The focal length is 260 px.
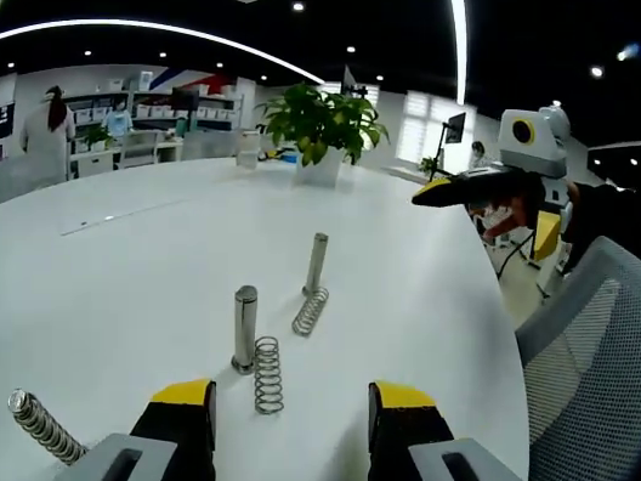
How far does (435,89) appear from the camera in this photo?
458.7cm

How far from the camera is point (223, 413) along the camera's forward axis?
107 millimetres

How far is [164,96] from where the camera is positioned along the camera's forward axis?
413.7cm

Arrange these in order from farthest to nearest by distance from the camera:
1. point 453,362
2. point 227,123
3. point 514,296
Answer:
1. point 227,123
2. point 514,296
3. point 453,362

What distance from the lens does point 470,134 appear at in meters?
4.51

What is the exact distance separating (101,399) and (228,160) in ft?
3.96

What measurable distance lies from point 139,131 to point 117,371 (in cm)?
310.5

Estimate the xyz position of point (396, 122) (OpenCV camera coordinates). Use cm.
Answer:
(174.5, -269.5, 521.5)

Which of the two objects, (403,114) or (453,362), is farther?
(403,114)

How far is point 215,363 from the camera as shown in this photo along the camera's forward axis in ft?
0.45

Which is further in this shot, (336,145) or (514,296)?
(514,296)

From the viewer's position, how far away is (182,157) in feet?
8.00

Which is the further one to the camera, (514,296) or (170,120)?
(170,120)

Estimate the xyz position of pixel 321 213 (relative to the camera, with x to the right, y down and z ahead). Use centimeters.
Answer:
(0.1, -5.3, 49.2)

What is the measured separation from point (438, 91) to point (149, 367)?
20.783 ft

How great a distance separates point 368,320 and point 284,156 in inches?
51.66

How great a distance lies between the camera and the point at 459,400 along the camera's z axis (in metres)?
0.14

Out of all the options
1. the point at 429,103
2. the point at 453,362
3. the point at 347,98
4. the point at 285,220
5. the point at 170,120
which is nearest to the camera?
the point at 453,362

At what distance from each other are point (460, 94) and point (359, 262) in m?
5.49

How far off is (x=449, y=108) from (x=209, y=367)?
6.20m

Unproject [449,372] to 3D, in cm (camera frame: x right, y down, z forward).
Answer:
(10.4, 9.9, 16.3)

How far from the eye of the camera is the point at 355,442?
0.10 m

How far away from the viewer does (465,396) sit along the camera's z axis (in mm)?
140
